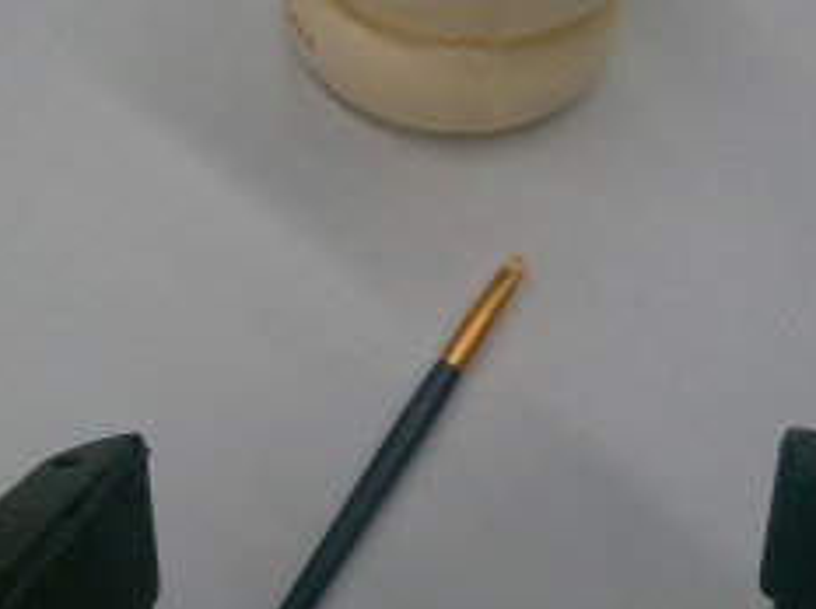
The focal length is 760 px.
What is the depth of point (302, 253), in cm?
21.0
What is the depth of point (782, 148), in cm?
24.2
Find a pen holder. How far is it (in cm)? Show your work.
Pixel: (453, 64)
Opposite edges: (309, 66), (600, 66)
Size in pixels = 600 - 309 = 291 px
Physical size ≈ 8.4 cm
Distance from the camera = focal length * physical size / size in pixels = 760 * 8.4 / 291 = 21.9 cm
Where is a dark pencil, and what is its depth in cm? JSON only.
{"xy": [404, 439], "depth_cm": 18.5}
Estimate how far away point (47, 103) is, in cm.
22.6
